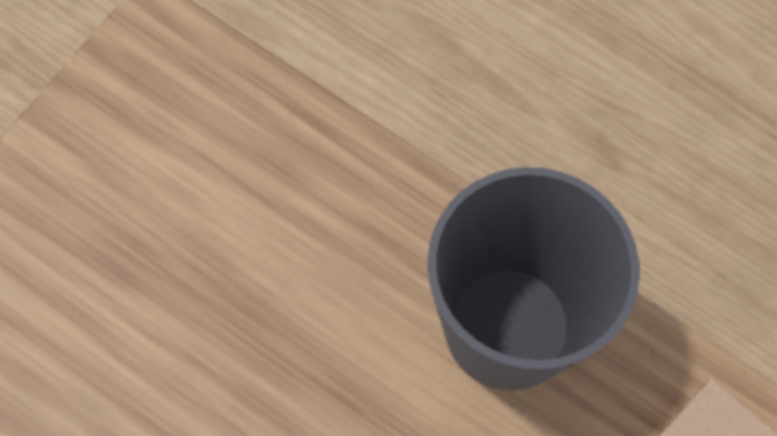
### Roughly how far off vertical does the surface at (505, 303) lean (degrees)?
90

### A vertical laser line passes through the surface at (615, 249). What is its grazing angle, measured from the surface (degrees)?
8

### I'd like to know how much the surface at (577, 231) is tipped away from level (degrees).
82

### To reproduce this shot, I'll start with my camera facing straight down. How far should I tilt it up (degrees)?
20

